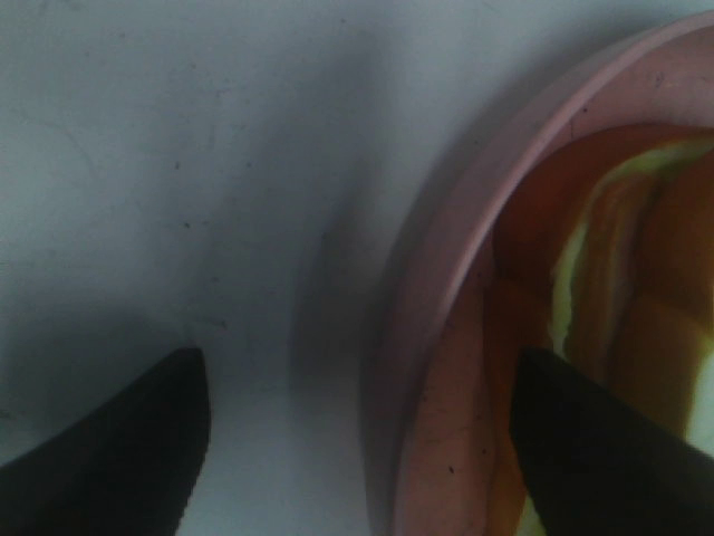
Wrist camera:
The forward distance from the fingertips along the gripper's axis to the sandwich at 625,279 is 12 mm.
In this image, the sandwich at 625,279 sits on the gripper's right.
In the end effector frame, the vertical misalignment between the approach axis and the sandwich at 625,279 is 21 mm up.
